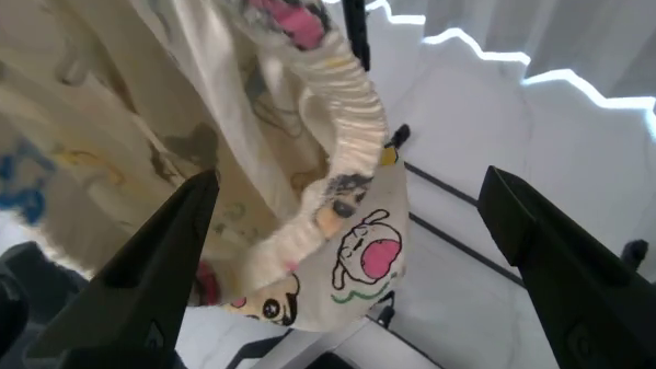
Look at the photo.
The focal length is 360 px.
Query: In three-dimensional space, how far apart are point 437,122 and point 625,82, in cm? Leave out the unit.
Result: 58.8
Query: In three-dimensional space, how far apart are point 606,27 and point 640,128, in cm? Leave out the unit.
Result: 32.2
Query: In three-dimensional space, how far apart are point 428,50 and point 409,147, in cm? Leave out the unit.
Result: 43.9
